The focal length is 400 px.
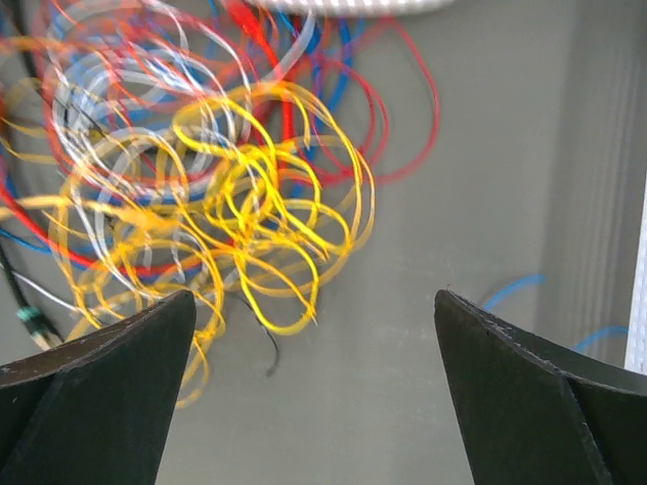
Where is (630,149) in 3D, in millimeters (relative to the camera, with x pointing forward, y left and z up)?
(295, -228, 69)

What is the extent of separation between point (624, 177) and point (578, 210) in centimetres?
4.2

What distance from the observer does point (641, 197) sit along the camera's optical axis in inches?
11.48

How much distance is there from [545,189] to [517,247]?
48mm

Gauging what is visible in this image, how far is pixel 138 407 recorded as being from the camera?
10.2 centimetres

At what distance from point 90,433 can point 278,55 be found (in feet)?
0.938

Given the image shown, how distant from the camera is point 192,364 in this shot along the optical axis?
29.9 centimetres

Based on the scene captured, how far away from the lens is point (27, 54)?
322 mm

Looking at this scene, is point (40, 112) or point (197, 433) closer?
point (197, 433)

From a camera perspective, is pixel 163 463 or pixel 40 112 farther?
pixel 40 112

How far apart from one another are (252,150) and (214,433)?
0.211 m

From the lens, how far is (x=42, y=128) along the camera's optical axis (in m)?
0.317

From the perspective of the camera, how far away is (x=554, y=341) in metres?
0.288

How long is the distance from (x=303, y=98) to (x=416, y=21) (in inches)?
4.26

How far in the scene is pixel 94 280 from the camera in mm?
306

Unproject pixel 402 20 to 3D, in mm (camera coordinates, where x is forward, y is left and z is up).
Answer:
(311, -62, 173)

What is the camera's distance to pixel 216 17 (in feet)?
1.025

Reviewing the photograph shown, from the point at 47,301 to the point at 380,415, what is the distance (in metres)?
0.269

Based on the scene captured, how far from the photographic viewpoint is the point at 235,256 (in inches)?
11.80

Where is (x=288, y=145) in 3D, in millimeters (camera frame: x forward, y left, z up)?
(299, 26, 72)
